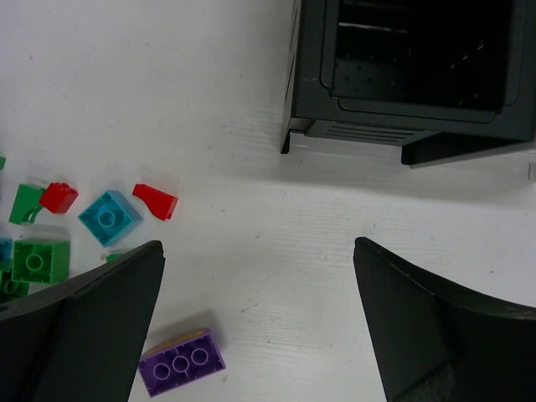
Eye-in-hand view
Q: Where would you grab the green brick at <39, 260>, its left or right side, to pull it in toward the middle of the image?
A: Right.
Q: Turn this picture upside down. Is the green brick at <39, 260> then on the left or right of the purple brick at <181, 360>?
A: Right.
